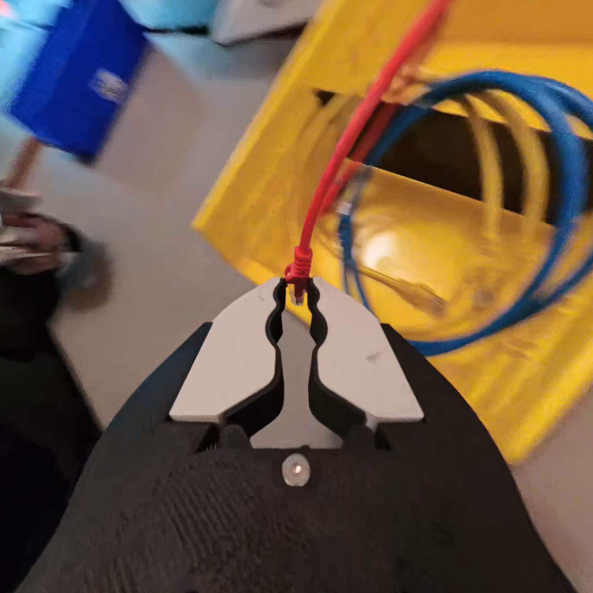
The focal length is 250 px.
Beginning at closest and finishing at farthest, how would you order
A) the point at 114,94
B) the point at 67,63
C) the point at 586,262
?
the point at 586,262, the point at 67,63, the point at 114,94

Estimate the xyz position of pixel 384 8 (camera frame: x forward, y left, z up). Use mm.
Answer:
(193, -69, 223)

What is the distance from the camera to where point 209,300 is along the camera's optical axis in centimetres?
30.3

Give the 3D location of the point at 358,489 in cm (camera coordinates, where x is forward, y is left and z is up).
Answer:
(4.7, -1.2, -3.7)

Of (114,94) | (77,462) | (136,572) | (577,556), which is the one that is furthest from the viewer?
(114,94)

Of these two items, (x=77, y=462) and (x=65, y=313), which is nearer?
(x=77, y=462)

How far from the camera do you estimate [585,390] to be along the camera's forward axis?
154 millimetres

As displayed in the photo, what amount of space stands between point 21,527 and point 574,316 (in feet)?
1.87

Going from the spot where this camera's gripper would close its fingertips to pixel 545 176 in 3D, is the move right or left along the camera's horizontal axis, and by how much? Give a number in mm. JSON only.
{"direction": "right", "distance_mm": 145}

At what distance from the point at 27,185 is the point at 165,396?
3.182 ft

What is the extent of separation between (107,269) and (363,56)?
454 millimetres

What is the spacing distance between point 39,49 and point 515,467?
995 millimetres

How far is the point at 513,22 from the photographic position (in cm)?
19.6

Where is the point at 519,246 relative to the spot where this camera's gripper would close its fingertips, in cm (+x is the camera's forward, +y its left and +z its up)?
(3.2, -15.8, 2.7)

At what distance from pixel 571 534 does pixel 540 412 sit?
133 millimetres

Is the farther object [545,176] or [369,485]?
[545,176]

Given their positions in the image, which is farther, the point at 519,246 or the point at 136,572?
the point at 519,246

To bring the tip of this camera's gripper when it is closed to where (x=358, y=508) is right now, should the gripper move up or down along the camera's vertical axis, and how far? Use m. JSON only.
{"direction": "down", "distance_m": 0.046}

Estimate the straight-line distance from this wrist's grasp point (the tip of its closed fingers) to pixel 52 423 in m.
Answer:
0.47

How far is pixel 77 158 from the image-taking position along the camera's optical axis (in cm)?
55.8

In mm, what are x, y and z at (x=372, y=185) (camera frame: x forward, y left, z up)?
(236, -73, 105)

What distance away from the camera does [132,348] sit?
0.35 metres

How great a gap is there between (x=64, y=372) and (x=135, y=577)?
21.51 inches

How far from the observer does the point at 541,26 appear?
0.19 m

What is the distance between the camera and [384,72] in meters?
0.10

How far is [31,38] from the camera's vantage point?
0.88 meters

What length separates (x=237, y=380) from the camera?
7.3 cm
